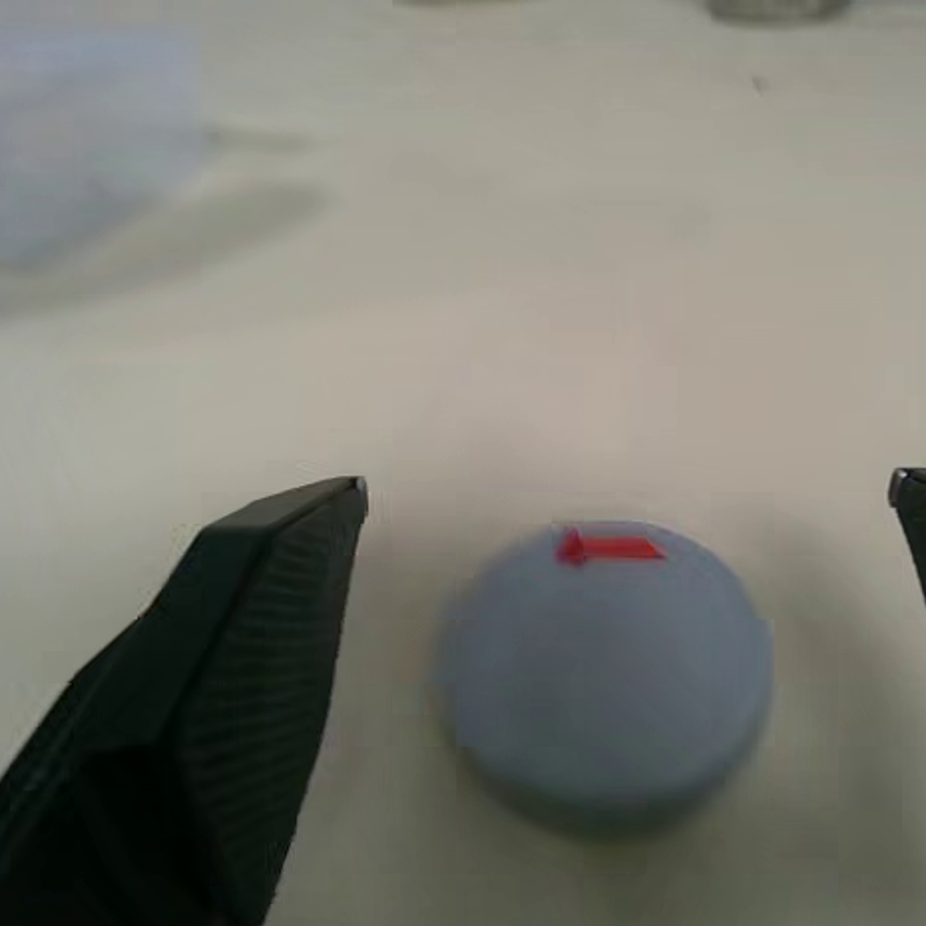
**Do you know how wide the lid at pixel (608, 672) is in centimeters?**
4.7cm

